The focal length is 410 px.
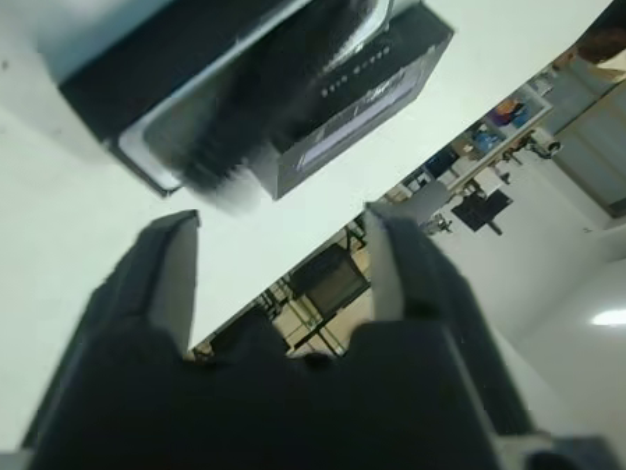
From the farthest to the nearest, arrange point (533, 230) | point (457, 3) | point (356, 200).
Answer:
point (533, 230) → point (356, 200) → point (457, 3)

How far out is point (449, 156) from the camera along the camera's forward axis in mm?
3438

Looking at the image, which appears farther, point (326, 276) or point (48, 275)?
point (326, 276)

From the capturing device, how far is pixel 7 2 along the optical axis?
0.078m

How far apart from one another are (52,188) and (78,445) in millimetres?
112

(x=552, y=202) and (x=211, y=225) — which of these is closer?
(x=211, y=225)

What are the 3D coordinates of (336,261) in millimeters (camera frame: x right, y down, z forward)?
(148, 169, 2658)

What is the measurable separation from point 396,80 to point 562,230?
4.839 m

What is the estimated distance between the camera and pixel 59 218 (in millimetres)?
146

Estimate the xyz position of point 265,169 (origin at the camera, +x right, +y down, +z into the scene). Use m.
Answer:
(-0.023, -0.031, 0.195)

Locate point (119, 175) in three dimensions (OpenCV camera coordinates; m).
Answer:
(-0.073, -0.023, 0.151)

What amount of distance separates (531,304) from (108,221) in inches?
183.26

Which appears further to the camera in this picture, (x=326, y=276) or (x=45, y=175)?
(x=326, y=276)

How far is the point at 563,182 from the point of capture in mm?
4477

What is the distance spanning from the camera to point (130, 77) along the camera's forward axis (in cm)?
10.0

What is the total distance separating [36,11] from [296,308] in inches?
108.12

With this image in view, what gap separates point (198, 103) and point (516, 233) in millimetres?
4662

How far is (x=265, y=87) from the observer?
12.9 centimetres

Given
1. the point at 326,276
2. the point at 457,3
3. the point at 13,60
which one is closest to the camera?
the point at 13,60

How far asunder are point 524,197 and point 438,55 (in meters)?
4.651

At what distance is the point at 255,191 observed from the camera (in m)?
0.268

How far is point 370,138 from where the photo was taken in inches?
13.95

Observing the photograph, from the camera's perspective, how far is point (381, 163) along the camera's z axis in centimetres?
46.7
